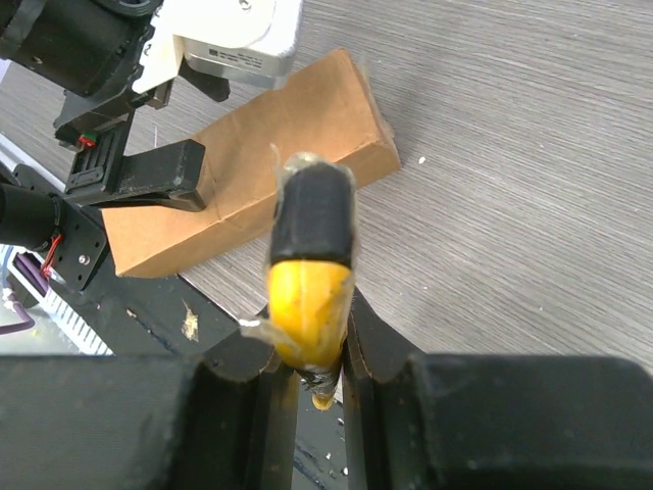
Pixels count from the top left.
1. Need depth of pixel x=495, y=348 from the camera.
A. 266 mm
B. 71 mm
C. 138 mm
A
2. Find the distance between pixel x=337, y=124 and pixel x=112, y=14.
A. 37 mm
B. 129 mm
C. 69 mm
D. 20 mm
B
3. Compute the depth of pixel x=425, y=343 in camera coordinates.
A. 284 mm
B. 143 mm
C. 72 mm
A
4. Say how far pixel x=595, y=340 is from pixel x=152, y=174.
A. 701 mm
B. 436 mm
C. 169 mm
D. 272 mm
D
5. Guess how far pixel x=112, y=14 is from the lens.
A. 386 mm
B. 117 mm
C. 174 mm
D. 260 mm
C
